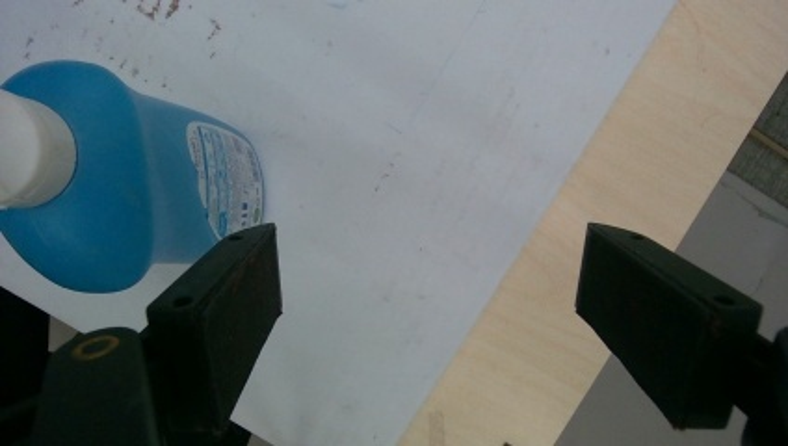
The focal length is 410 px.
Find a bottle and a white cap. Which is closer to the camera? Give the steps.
Bottle: at (132, 173), depth ≈ 14.0 cm
White cap: at (36, 138), depth ≈ 11.1 cm
Depths: 11.1 < 14.0
Closer: white cap
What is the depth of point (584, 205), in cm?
32.4
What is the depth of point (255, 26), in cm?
29.3
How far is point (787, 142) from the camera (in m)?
1.075
